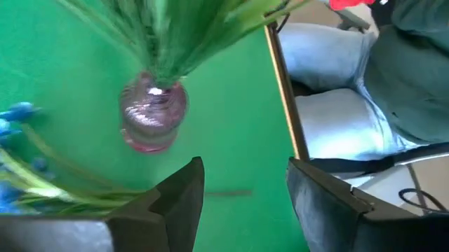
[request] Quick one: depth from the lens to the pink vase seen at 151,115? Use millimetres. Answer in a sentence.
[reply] The distance from the camera to the pink vase seen at 151,115 is 190 millimetres.
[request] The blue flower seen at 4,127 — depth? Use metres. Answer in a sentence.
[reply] Relative to the camera, the blue flower seen at 4,127 sits at a depth of 0.186 metres.
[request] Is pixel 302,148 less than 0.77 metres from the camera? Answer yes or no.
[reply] Yes.
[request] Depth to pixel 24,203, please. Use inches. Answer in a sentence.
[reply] Pixel 24,203 lies at roughly 7.7 inches from the camera.
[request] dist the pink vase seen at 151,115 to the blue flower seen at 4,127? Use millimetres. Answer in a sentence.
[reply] The distance of the pink vase seen at 151,115 from the blue flower seen at 4,127 is about 122 millimetres.
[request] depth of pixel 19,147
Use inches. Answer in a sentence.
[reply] Seen from the camera, pixel 19,147 lies at a depth of 8.8 inches.
